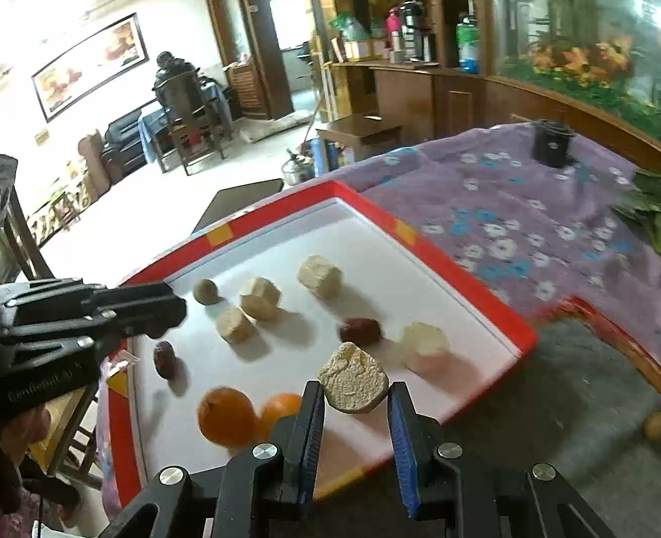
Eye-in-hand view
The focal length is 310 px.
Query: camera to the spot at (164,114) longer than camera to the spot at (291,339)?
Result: Yes.
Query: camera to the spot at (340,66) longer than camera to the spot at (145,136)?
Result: No.
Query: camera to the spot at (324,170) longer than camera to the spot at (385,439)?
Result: Yes.
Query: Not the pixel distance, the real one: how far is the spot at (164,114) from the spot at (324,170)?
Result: Just about 1.92 meters.
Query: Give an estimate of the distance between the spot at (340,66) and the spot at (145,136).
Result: Roughly 2.34 meters in a straight line.
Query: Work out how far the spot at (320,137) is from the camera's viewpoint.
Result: The camera is 1.51 meters from the spot at (320,137).
